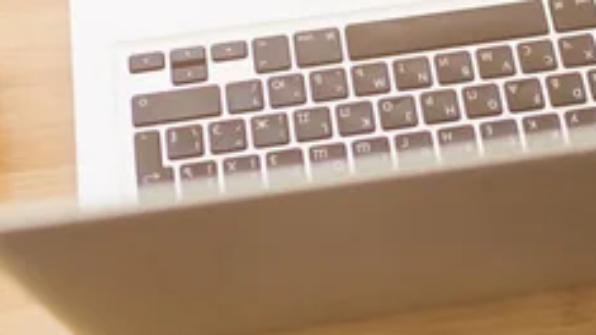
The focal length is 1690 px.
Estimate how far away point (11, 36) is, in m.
0.793
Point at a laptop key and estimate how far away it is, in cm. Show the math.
Pixel: (447, 29)
Edge pixels: (346, 41), (544, 16)
Size in the image = √((544 − 346)² + (41 − 16)²) = 200 px
Physical size ≈ 9.0 cm
Depth = focal length × physical size / size in the image = 1690 × 9.0 / 200 = 76.0 cm
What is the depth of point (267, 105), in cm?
74.6
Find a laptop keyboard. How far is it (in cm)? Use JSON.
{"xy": [432, 85], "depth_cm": 74.9}
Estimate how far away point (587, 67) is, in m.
0.752
